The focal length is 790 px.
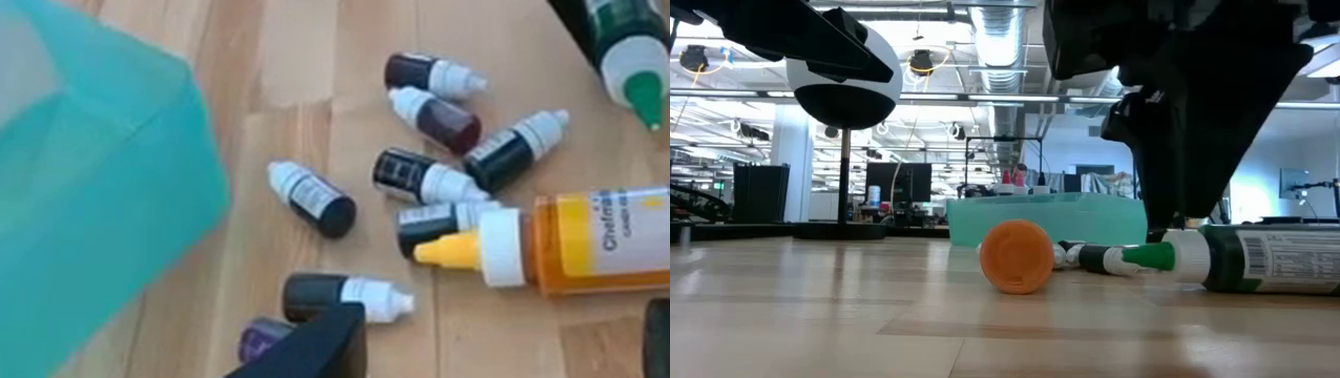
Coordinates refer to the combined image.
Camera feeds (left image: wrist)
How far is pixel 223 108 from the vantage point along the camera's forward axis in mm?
405

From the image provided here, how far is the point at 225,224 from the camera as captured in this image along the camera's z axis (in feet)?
1.145

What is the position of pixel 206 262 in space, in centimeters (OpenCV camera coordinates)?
(-5.2, 3.1, 33.6)

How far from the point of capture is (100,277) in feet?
1.042

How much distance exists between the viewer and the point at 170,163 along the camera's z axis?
1.042 feet

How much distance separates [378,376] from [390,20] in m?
0.208

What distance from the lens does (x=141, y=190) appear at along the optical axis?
31.4cm

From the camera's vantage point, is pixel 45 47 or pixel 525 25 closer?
pixel 525 25

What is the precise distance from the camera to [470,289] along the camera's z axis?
287 mm

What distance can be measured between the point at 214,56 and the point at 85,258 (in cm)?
16.4

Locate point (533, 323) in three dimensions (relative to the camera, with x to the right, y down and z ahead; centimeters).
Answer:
(7.0, 4.7, 27.0)

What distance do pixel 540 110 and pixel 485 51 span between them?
0.226ft

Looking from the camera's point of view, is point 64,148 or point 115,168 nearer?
point 115,168

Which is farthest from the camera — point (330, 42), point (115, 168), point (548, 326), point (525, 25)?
point (330, 42)

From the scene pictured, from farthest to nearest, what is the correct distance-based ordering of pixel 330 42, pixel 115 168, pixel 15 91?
pixel 15 91 > pixel 330 42 > pixel 115 168

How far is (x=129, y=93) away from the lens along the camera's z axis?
377mm

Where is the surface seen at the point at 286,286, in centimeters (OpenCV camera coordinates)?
(-1.7, 3.6, 29.3)

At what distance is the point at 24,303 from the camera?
29.8cm

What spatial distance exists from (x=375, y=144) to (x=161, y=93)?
0.095m

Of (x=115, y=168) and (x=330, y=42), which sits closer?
(x=115, y=168)

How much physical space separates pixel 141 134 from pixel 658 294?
0.197 m

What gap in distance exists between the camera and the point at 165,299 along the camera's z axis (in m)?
0.329

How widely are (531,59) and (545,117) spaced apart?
0.199ft
